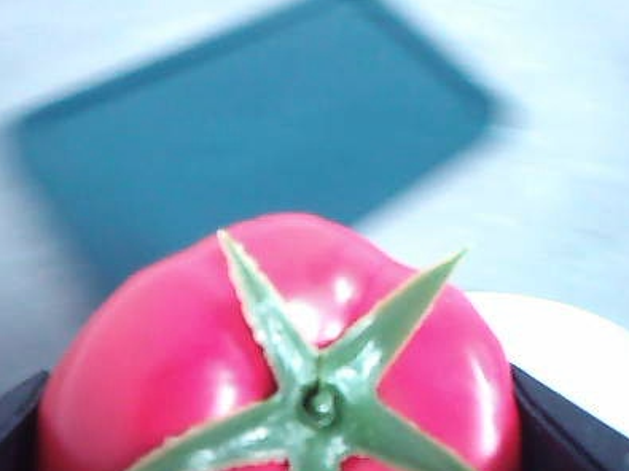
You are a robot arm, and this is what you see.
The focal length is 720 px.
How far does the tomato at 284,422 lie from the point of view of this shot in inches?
Roughly 3.4 inches.
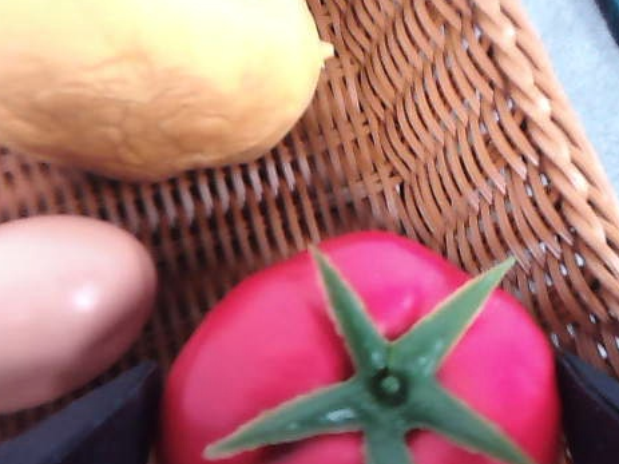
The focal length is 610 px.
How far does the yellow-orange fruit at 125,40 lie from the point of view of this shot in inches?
Roughly 5.4 inches.
